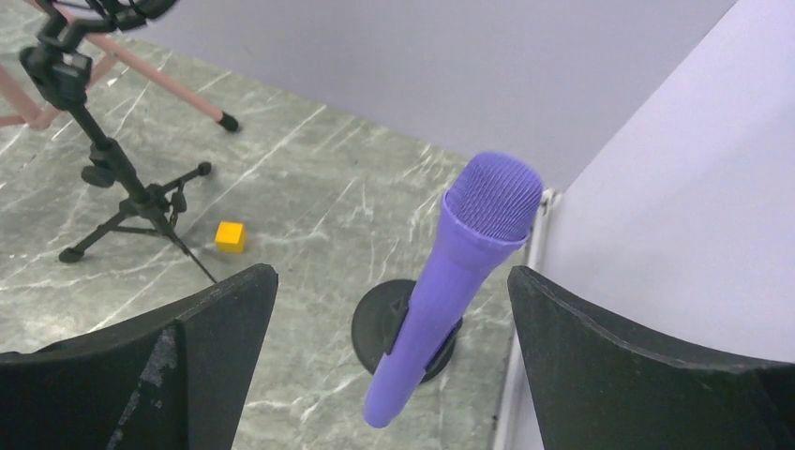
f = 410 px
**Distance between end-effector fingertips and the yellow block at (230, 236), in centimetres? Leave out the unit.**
34.9

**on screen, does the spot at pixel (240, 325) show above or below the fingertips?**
below

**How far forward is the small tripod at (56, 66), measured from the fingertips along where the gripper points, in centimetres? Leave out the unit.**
15.0

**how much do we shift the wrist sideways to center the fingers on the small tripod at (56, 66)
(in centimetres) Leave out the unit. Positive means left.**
20.9

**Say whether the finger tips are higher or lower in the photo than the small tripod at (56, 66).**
lower

